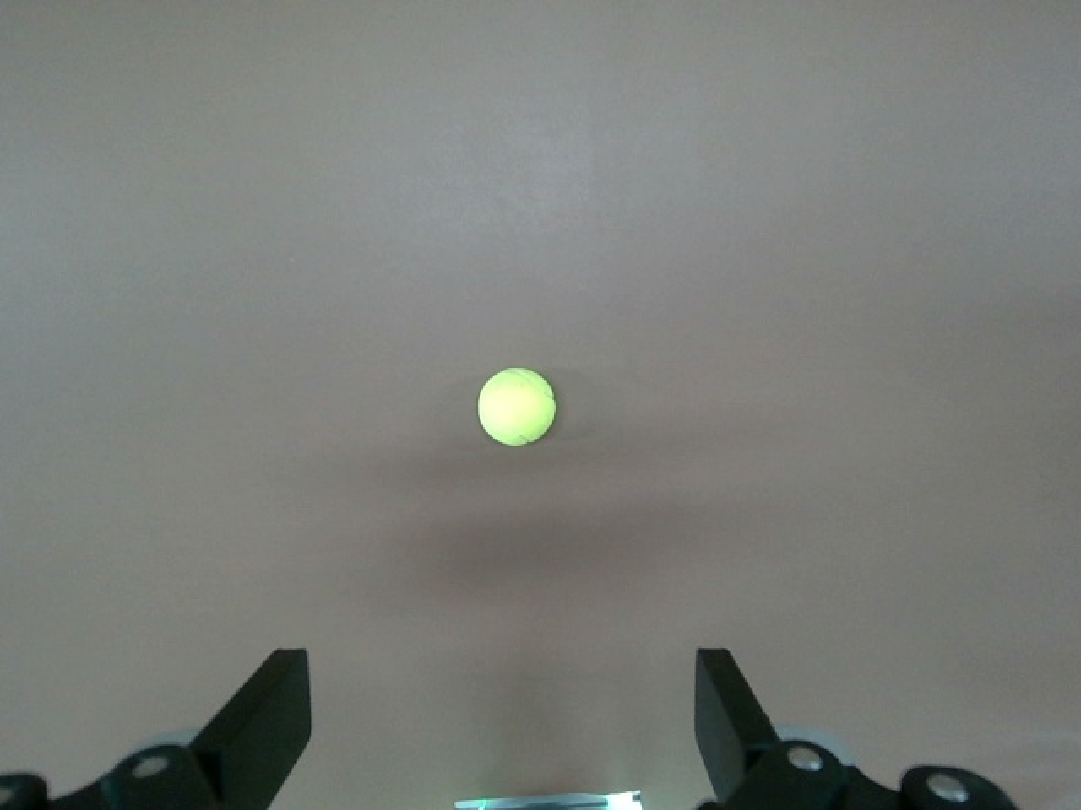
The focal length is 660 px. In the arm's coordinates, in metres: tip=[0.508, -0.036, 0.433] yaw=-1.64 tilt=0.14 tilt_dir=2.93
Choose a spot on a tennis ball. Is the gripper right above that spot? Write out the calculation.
Tennis ball: at (516, 405)
Where the gripper would land: (542, 379)
Gap right in the picture ≈ -0.022 m
Gap up in the picture ≈ -0.017 m
Picture right, in the arm's axes = (cos(yaw), sin(yaw)) = (cos(-1.64), sin(-1.64)) = (-0.069, -0.998)
Picture up, in the arm's axes = (-sin(yaw), cos(yaw)) = (0.998, -0.069)
Move = gap right × picture right + gap up × picture up = -0.022 × (-0.069, -0.998) + (-0.017) × (0.998, -0.069) = (-0.015, 0.023) m
New position = tip + move = (0.508, -0.036) + (-0.015, 0.023) = (0.493, -0.013) m
Distance to move = √((-0.015)² + 0.023²) = 0.027 m
Lined up (within 0.02 m)? 0.027 ≥ 0.02, so no
